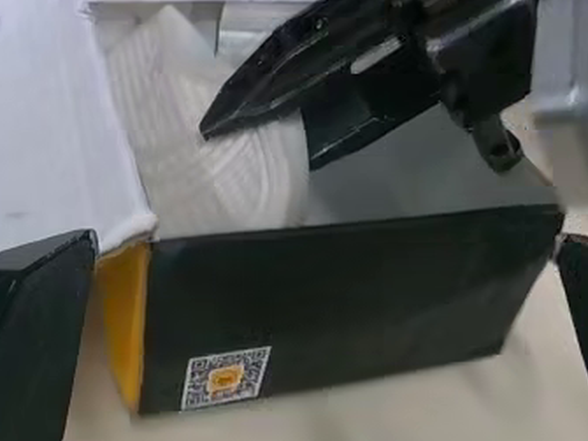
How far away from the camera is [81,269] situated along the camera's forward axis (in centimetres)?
9.4

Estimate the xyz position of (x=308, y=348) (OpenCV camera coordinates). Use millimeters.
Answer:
(4, 39, 211)

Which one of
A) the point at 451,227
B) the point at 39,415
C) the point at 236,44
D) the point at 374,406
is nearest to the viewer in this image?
the point at 39,415

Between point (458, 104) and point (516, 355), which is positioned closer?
point (458, 104)

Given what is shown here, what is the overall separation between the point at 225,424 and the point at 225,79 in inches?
4.31

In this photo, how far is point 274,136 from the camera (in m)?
0.213

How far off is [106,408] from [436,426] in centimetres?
10.8

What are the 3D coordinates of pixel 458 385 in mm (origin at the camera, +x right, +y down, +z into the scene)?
(58, 59, 247)

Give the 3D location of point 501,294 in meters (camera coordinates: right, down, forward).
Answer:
(0.067, 0.024, 0.227)

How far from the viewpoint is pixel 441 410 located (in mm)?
238

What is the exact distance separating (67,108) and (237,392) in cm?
10.0

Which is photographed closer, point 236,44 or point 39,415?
point 39,415

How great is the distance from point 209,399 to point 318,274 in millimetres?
56

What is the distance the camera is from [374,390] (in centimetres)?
23.7

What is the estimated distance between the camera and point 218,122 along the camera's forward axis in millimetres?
207

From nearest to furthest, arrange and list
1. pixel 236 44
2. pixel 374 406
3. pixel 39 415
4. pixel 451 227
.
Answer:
1. pixel 39 415
2. pixel 451 227
3. pixel 374 406
4. pixel 236 44

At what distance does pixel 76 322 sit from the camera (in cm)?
9.3

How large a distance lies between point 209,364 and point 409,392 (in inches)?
3.08

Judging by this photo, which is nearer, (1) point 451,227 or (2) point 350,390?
(1) point 451,227

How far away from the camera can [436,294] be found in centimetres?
21.4

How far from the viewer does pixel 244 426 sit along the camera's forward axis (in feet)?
0.712

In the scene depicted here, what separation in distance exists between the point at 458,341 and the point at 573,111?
0.109 meters

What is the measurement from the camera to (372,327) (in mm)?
216
